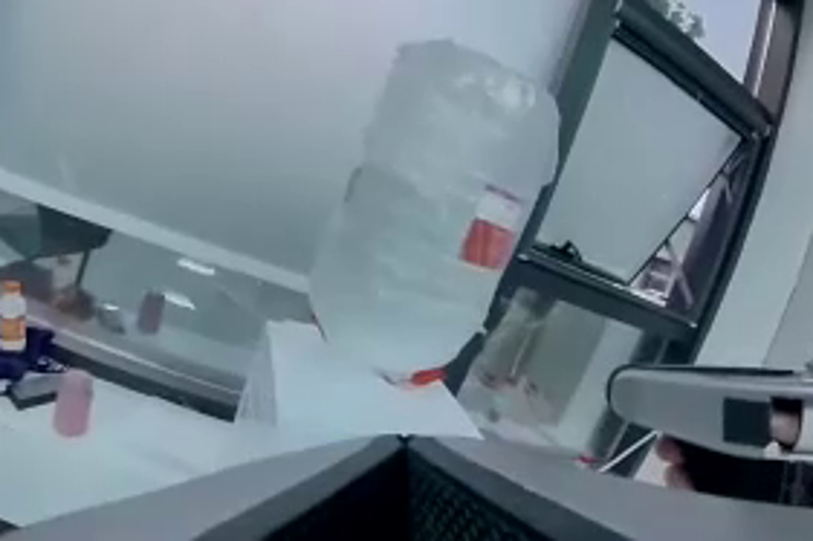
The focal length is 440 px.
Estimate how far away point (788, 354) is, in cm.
111.1
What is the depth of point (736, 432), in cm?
14.6
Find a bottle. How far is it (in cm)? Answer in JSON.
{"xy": [435, 203], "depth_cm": 51.2}
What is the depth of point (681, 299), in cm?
152.5
